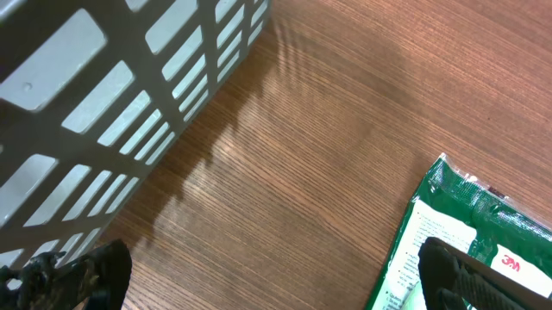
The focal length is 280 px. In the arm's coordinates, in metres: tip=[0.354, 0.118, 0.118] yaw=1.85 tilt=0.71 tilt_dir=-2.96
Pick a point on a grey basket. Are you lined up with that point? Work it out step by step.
Grey basket: pixel (139, 40)
Spot straight below the gripper: (262, 238)
Gap right in the picture ≈ -0.048 m
Gap up in the picture ≈ 0.069 m
Picture right, in the arm's axes = (cos(yaw), sin(yaw)) = (cos(1.85), sin(1.85)) = (-0.276, 0.961)
Picture up, in the arm's axes = (-sin(yaw), cos(yaw)) = (-0.961, -0.276)
Move = gap right × picture right + gap up × picture up = -0.048 × (-0.276, 0.961) + 0.069 × (-0.961, -0.276) = (-0.053, -0.065) m
New position = tip + move = (0.354, 0.118) + (-0.053, -0.065) = (0.301, 0.053) m
Length of the move = √((-0.053)² + (-0.065)²) = 0.084 m
Lined up (within 0.02 m)? 0.084 ≥ 0.02, so no
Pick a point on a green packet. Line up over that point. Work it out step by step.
Green packet: pixel (461, 212)
Spot straight below the gripper: (262, 238)
Gap right in the picture ≈ 0.163 m
Gap up in the picture ≈ 0.022 m
Picture right, in the arm's axes = (cos(yaw), sin(yaw)) = (cos(1.85), sin(1.85)) = (-0.276, 0.961)
Picture up, in the arm's axes = (-sin(yaw), cos(yaw)) = (-0.961, -0.276)
Move = gap right × picture right + gap up × picture up = 0.163 × (-0.276, 0.961) + 0.022 × (-0.961, -0.276) = (-0.066, 0.151) m
New position = tip + move = (0.354, 0.118) + (-0.066, 0.151) = (0.288, 0.269) m
Length of the move = √((-0.066)² + 0.151²) = 0.165 m
Lined up to begin with (within 0.02 m)? 0.165 ≥ 0.02, so no
